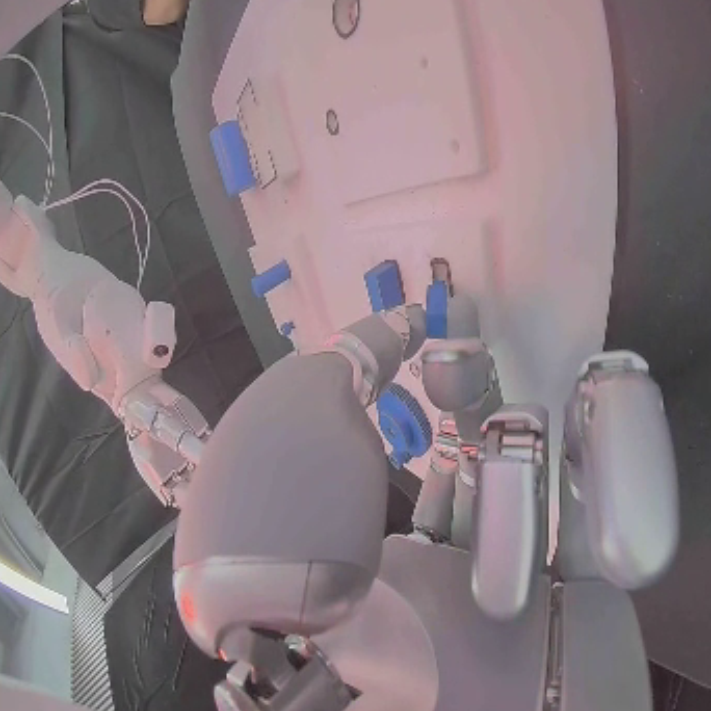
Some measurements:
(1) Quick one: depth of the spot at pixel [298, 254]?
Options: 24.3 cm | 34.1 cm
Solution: 24.3 cm
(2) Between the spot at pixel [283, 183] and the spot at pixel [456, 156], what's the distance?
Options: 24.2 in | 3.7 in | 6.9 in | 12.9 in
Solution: 6.9 in
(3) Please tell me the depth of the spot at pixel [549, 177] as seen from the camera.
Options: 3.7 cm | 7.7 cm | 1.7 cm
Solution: 7.7 cm
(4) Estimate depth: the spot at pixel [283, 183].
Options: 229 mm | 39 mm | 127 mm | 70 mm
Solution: 229 mm
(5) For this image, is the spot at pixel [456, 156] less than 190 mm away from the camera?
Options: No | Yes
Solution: Yes
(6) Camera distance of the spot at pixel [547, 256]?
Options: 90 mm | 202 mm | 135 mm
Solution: 90 mm
